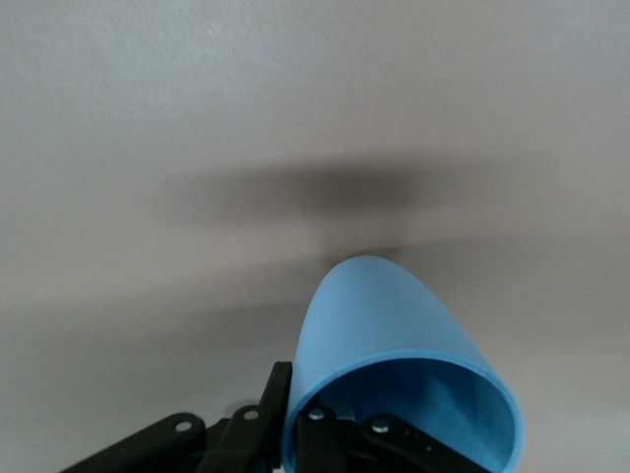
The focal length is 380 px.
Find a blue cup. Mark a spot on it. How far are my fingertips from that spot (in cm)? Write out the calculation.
Where the fingertips would meet: pixel (294, 385), depth ≈ 16.4 cm
Blue cup: pixel (384, 350), depth ≈ 10.9 cm
Forward = object depth - fingertip depth = 10.9 - 16.4 = -5.5 cm
Right of the fingertips ≈ 2.9 cm
Down from the fingertips ≈ -3.1 cm
Distance = sqrt(forward^2 + right^2 + down^2) = sqrt((-5.5)^2 + 2.9^2 + (-3.1)^2) = 6.9 cm
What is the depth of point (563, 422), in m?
0.304
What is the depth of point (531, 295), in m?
0.257
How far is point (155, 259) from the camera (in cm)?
22.0
